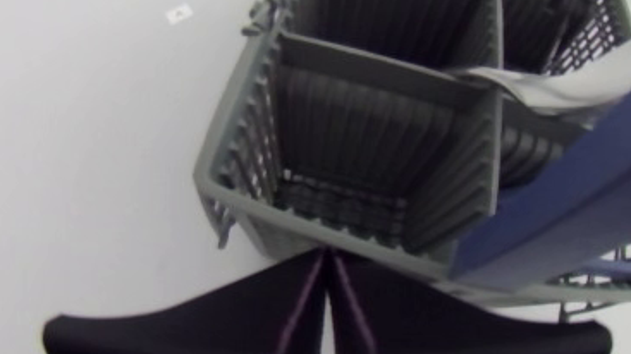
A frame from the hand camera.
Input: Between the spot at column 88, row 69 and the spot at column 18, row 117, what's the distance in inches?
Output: Close to 2.7 inches.
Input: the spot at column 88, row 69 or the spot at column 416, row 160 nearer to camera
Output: It looks like the spot at column 416, row 160 is nearer.
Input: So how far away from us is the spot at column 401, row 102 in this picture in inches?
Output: About 5.9 inches from the camera.
